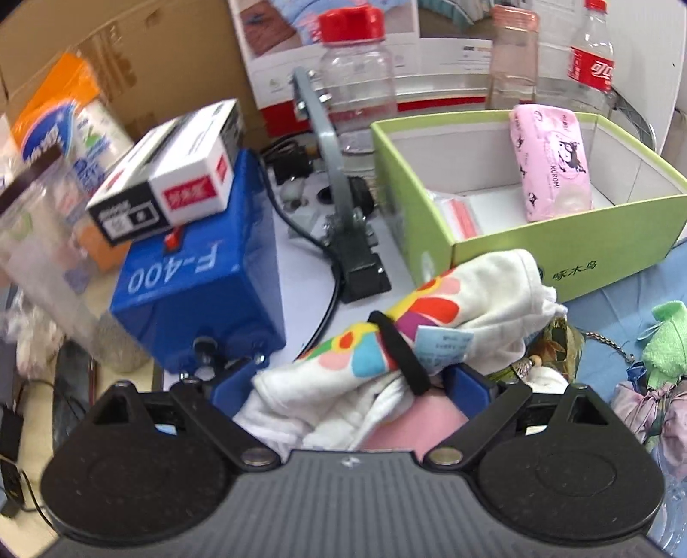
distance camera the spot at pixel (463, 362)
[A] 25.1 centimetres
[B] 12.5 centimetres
[B]
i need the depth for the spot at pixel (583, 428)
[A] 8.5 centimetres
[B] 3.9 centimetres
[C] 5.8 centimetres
[C]
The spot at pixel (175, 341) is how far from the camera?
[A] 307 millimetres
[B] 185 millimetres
[B]
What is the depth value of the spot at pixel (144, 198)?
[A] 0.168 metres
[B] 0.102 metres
[A]
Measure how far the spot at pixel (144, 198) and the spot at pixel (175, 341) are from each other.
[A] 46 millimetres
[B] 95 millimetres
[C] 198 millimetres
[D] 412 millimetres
[B]
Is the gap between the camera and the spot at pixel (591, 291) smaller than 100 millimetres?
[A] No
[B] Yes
[A]
